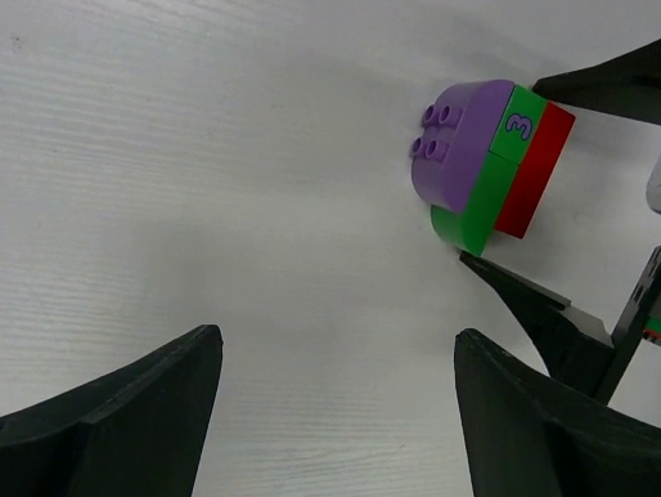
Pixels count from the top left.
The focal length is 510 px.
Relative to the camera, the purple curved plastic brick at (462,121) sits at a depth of 22.0cm.
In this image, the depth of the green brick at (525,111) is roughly 22.8cm.
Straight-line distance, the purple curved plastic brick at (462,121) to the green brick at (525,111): 3.3cm.
